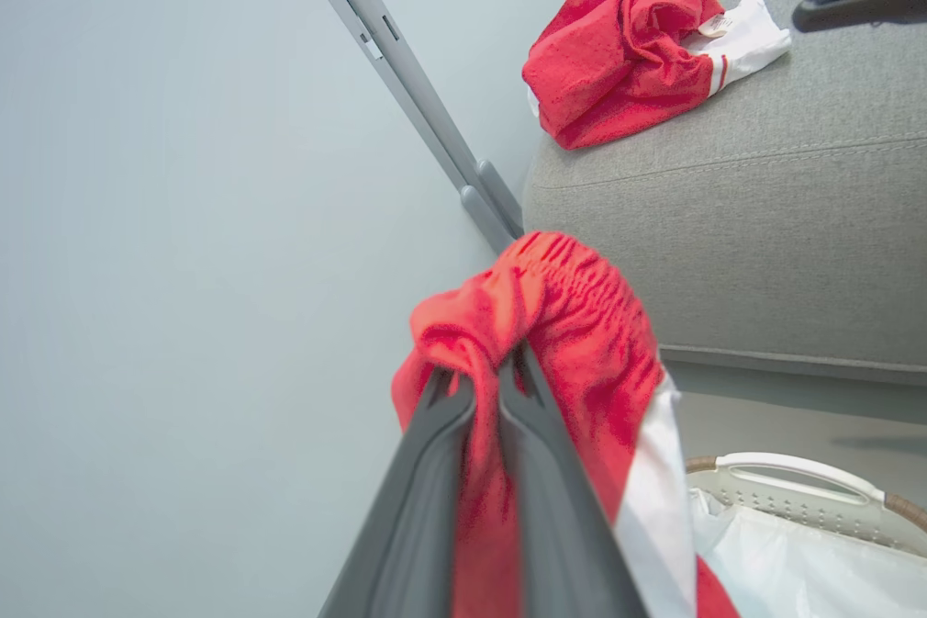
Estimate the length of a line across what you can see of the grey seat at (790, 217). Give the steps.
Real size ≈ 29.1 cm
Edges: (790, 51), (790, 370)
Apparent size = 370 - 51 = 319 px
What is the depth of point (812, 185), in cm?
31.5
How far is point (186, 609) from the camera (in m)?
0.448
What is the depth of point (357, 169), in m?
0.582
